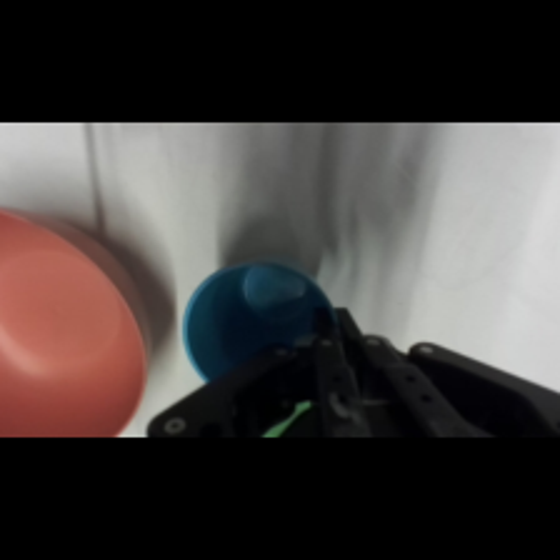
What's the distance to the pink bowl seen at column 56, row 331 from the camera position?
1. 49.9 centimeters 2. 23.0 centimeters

2

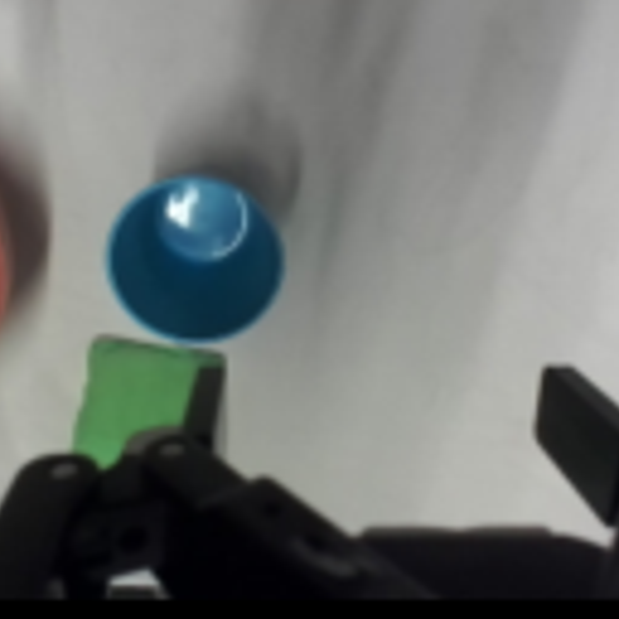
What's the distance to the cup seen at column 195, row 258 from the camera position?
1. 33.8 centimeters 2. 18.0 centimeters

1

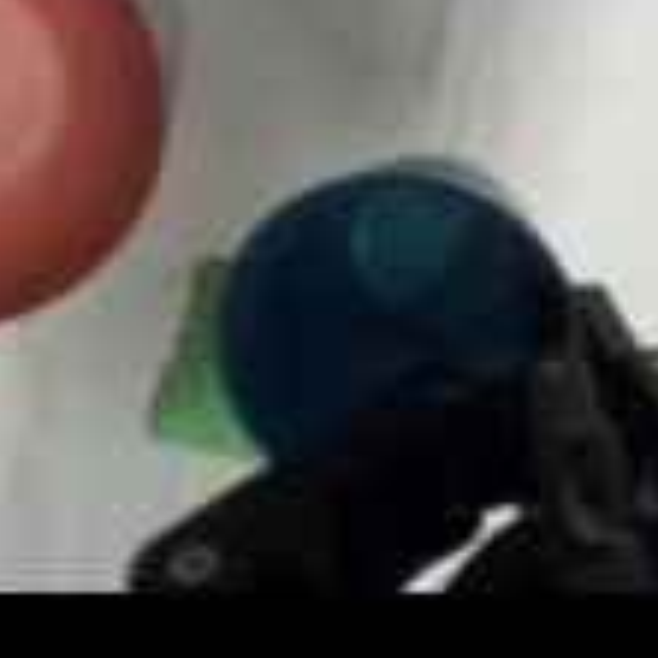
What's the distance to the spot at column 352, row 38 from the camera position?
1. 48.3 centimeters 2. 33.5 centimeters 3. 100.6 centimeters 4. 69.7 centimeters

2

